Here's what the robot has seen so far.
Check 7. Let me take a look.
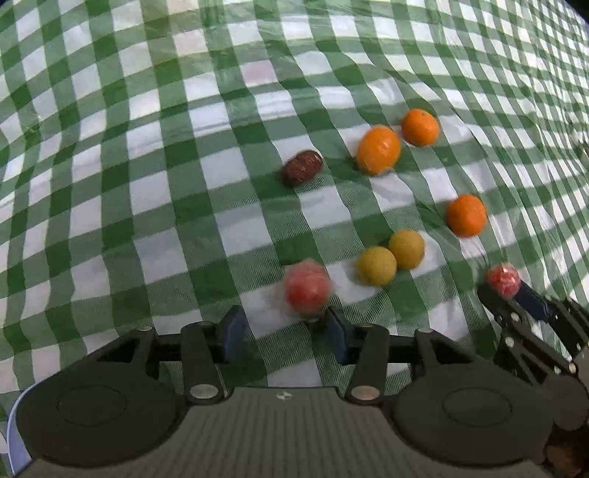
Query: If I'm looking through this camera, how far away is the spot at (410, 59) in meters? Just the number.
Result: 0.263
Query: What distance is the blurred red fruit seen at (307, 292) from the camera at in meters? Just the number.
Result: 0.148
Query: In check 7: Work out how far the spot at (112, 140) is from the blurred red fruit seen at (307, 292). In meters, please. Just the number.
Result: 0.218
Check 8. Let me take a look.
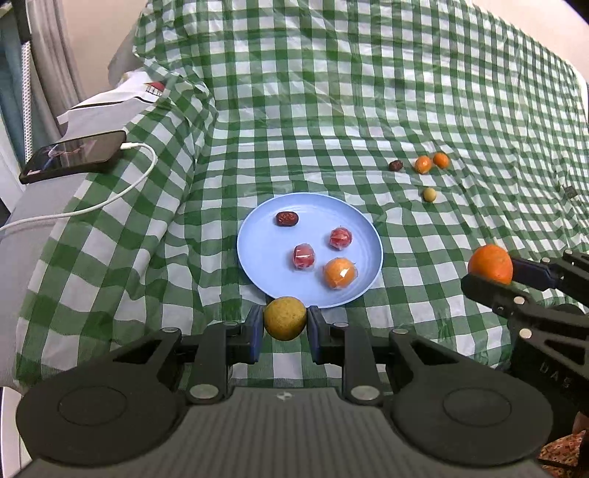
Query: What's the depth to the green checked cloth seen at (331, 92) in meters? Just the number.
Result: 0.569
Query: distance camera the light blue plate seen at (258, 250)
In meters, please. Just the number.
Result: 0.369
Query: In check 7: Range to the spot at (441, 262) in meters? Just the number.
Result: 0.182
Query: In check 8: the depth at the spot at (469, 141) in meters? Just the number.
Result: 0.572
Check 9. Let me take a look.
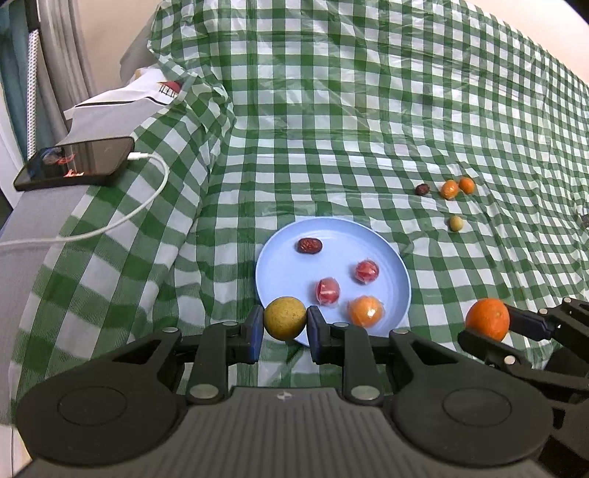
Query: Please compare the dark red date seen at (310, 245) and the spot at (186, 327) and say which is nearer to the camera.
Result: spot at (186, 327)
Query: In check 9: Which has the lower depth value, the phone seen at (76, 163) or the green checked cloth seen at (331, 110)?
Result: phone
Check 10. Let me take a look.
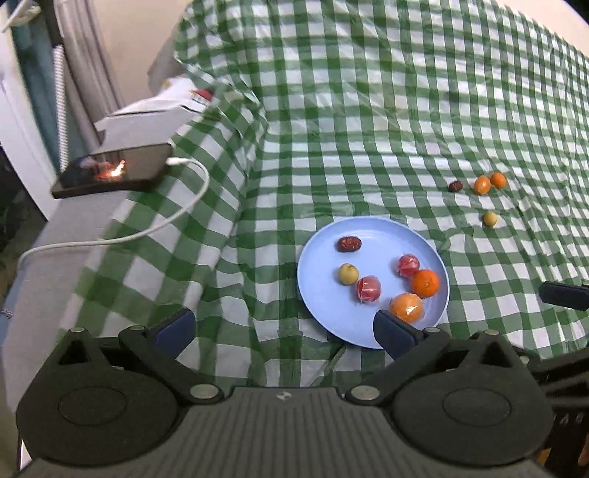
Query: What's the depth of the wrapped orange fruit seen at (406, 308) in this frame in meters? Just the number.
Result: 0.279
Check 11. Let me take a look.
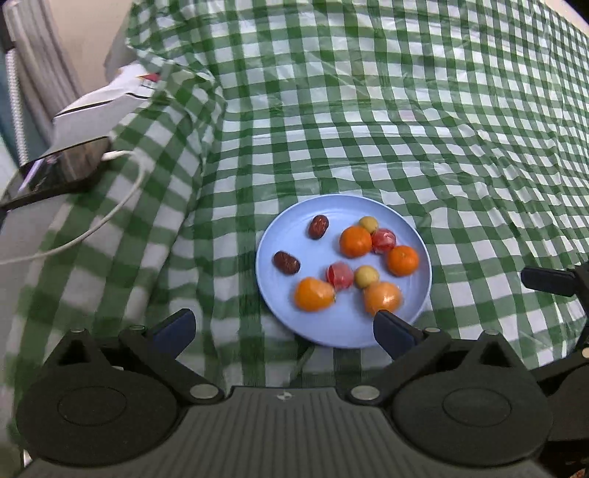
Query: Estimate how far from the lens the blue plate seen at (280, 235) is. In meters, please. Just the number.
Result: 0.329
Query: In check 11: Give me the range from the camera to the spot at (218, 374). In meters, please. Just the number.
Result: 0.214
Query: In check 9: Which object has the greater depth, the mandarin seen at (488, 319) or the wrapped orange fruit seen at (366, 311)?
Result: wrapped orange fruit
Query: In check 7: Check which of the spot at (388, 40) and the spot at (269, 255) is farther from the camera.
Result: spot at (388, 40)
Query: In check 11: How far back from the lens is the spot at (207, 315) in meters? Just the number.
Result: 0.266
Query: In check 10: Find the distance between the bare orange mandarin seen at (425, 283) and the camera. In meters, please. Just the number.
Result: 0.302
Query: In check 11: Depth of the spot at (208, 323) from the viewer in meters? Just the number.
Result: 0.255
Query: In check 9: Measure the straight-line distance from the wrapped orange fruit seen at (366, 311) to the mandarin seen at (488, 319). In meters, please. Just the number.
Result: 0.159
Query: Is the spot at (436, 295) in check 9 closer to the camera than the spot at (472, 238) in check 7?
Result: No.
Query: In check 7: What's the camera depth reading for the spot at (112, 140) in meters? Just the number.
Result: 0.202
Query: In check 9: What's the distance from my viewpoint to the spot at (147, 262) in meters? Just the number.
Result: 0.243
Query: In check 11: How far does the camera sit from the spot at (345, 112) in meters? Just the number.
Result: 0.498
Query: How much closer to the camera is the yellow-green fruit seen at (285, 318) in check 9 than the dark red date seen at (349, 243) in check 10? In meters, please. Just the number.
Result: 0.226
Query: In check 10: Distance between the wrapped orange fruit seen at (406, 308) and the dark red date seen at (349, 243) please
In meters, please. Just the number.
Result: 0.121
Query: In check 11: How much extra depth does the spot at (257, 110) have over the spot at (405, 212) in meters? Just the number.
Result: 0.151
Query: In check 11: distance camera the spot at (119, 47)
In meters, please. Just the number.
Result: 0.419
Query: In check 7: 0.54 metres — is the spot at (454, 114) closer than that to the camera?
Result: Yes.
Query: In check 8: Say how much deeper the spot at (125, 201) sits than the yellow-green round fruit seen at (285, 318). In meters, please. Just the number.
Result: 0.141
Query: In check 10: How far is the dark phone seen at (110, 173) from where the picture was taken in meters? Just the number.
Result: 0.253
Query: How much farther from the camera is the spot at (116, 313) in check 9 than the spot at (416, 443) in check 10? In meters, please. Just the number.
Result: 0.150
